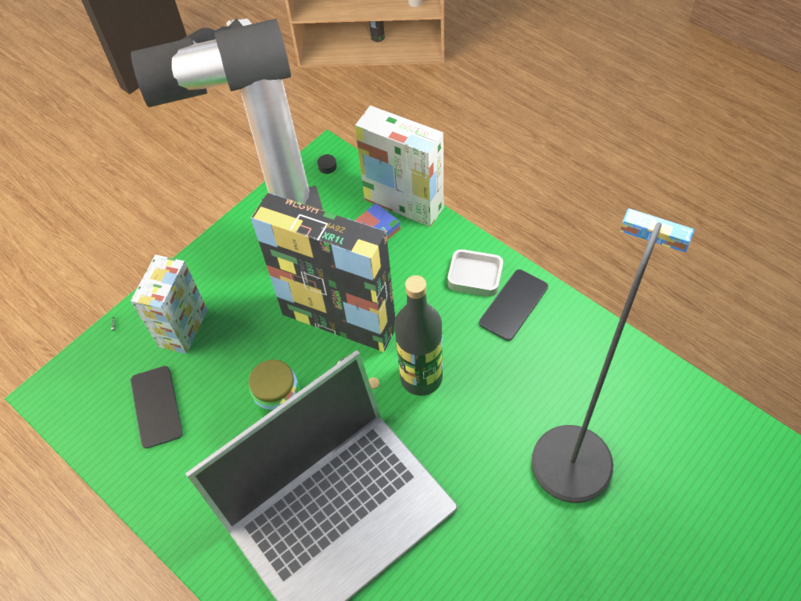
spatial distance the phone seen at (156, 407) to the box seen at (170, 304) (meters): 0.2
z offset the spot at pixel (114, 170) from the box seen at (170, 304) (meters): 1.5
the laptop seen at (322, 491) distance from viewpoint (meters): 1.4
